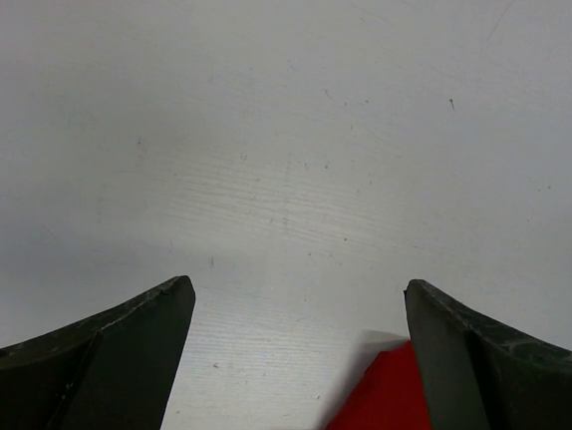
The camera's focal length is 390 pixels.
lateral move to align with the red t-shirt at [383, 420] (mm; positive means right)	66
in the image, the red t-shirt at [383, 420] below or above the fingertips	below
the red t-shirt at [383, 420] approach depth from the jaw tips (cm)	1.2
